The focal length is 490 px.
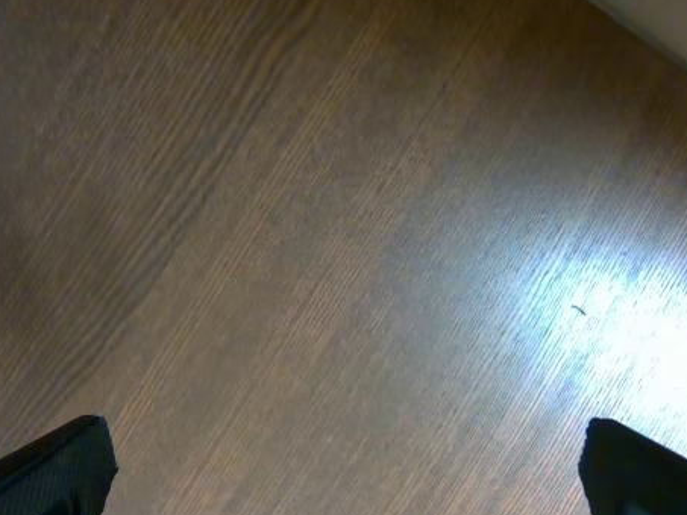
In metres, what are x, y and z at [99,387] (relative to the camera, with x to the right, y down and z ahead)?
(-0.137, 0.073, 0.273)

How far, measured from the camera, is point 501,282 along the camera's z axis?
29.0 cm

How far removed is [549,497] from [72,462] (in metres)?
0.300

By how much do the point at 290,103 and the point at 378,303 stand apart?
12.4 cm

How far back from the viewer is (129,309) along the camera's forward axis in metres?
0.272

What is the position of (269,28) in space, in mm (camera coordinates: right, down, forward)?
(-41, -127, 273)

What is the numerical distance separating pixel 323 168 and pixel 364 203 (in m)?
0.030

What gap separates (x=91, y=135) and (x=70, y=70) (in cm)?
3.7

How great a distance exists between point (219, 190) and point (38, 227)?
0.328 feet

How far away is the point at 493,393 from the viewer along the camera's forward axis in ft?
0.961

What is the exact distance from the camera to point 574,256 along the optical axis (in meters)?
0.294

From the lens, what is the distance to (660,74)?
0.294m

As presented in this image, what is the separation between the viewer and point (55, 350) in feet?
0.885

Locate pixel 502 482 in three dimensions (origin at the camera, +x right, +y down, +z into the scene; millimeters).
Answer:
(96, 137, 296)

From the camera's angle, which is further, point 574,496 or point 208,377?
point 574,496

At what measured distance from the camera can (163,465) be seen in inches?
10.92

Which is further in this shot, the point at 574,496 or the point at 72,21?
the point at 574,496

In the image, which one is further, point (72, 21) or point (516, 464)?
point (516, 464)

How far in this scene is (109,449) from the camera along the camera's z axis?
0.094m

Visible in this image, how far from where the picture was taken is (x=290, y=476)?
284 millimetres

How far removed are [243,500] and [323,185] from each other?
7.39 inches
